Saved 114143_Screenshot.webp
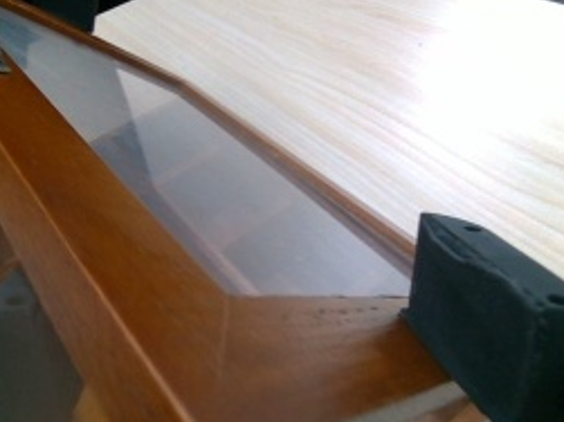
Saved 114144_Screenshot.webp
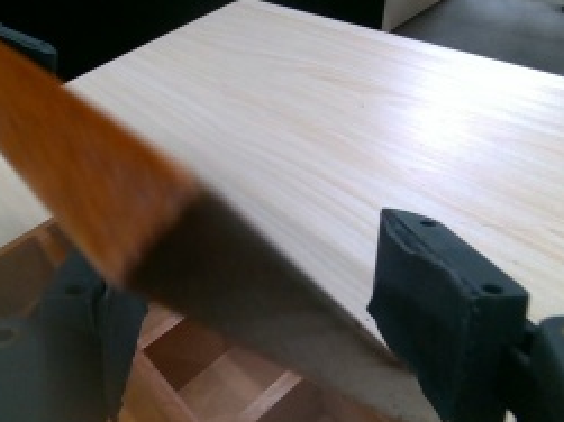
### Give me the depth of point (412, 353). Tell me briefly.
Roughly 8.7 centimeters from the viewpoint.

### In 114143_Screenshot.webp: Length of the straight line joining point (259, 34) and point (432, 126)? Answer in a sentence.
The distance is about 21.6 centimeters.

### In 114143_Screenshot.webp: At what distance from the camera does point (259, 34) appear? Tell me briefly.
50.1 centimeters from the camera.

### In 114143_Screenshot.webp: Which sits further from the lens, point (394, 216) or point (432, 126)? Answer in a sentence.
Point (432, 126) is the farther one.

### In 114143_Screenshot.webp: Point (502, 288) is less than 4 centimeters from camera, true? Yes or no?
no

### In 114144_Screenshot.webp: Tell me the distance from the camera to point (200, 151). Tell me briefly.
Looks like 43.9 centimeters.

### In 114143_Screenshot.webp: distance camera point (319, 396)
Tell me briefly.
Depth: 6.6 centimeters.

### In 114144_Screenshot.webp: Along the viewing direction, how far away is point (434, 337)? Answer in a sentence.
The depth is 8.0 centimeters.

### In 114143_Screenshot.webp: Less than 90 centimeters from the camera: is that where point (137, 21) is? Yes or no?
yes

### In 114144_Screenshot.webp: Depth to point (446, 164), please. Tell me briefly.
38.8 centimeters from the camera.

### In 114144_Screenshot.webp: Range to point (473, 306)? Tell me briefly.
Looks like 7.2 centimeters.

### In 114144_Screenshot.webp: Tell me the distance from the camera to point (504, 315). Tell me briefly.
Maybe 7.3 centimeters.

